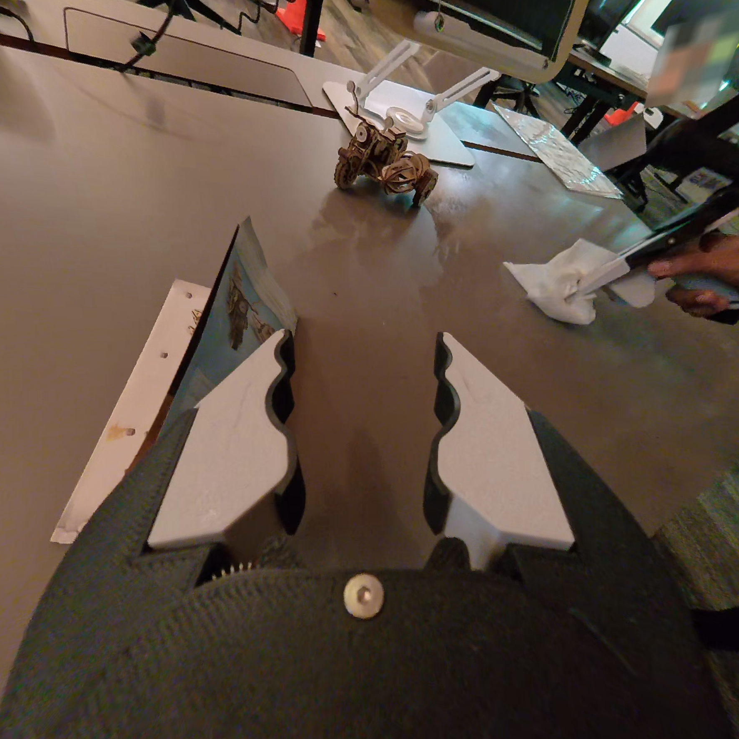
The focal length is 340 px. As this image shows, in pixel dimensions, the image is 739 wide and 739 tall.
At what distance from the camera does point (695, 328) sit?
1.720 feet

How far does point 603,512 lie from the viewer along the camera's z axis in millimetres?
66

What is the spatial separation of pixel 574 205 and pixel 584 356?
1.292 feet

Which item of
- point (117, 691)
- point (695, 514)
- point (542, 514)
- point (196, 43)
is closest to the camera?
point (117, 691)

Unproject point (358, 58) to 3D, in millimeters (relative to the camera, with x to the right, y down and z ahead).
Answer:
(-81, -2401, 2592)

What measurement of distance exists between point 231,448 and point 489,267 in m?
0.40

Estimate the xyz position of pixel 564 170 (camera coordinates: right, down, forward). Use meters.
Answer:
(0.406, -0.412, 0.695)

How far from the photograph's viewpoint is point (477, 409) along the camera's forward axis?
92 mm

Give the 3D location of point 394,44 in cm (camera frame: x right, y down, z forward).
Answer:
(23.7, -303.1, 312.8)

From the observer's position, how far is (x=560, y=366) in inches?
13.91

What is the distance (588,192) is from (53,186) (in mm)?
833

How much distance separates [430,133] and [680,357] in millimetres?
499

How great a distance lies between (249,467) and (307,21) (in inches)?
87.49

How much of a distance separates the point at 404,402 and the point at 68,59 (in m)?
0.47

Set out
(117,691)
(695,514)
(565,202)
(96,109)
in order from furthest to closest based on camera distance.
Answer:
(695,514) > (565,202) > (96,109) > (117,691)

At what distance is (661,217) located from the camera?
3.30m

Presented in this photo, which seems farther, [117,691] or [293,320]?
[293,320]

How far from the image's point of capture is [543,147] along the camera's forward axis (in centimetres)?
72.6

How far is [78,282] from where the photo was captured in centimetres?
21.6

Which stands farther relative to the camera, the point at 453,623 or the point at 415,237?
the point at 415,237

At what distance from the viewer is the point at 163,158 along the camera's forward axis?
11.83 inches

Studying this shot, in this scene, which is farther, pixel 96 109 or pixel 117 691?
pixel 96 109

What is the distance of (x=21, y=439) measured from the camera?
16.6 cm
